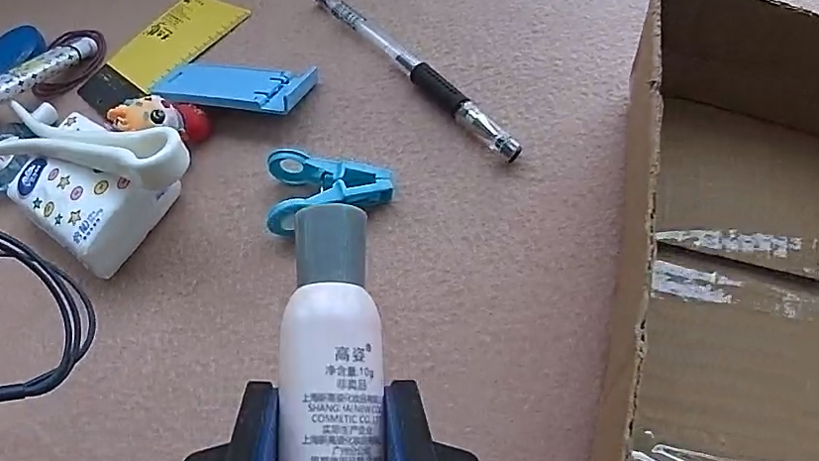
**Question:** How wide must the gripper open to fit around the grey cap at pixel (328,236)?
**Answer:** ~0.5 inches

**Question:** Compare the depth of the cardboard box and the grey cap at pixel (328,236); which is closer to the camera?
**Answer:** the grey cap

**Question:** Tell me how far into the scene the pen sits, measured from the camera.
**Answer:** ~10.5 inches

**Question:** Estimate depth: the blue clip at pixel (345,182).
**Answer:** ~9.7 inches

